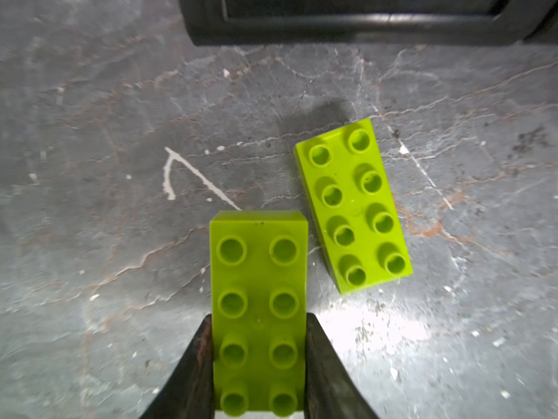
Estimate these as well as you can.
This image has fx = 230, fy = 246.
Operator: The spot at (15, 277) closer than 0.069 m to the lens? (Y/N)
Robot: N
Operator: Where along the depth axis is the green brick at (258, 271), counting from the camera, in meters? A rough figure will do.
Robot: Maybe 0.07 m.
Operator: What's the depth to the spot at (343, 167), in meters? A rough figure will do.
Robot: The depth is 0.10 m.
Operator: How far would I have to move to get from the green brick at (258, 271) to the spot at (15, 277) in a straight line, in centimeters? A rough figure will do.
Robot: Roughly 15 cm in a straight line.
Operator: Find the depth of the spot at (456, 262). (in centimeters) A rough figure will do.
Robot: The depth is 12 cm.
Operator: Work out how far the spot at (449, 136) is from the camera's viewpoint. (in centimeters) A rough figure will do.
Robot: I'd estimate 12 cm.
